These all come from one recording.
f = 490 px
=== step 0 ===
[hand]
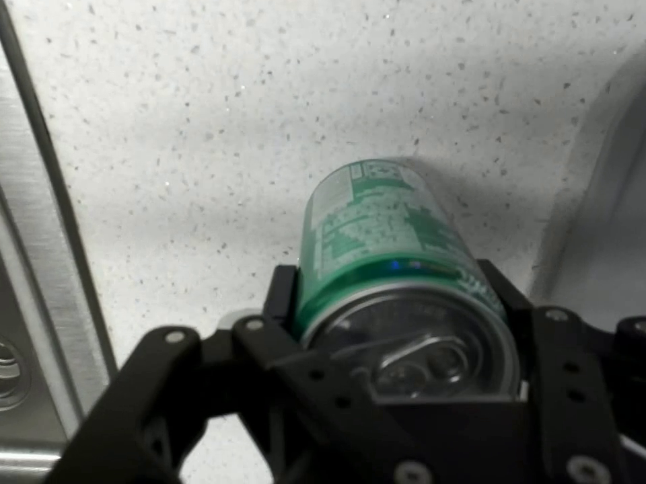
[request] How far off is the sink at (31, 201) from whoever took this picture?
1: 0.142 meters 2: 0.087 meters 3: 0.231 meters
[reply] 3
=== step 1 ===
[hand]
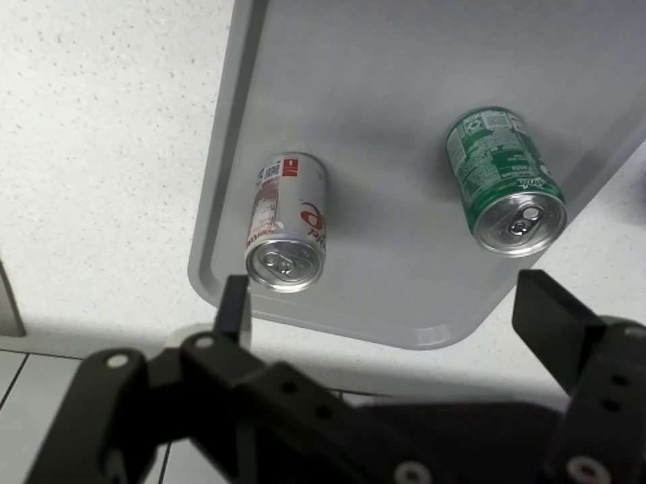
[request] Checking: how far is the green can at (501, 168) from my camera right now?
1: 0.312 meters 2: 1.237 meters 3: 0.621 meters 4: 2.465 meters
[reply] 1
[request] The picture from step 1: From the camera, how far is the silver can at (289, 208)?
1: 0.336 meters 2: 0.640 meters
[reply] 1
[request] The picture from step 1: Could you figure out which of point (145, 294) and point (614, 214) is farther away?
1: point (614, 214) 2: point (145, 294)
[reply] 2
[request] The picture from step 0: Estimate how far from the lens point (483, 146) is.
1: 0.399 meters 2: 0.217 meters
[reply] 2
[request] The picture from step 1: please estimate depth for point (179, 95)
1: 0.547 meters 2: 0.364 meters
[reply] 2
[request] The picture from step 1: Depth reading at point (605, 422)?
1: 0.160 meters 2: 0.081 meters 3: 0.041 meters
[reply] 2
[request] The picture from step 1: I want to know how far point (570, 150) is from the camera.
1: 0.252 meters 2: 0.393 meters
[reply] 2
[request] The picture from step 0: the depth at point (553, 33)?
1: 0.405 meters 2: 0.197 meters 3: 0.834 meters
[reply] 2
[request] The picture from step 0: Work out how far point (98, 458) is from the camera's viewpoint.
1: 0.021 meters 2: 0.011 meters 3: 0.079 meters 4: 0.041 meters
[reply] 3
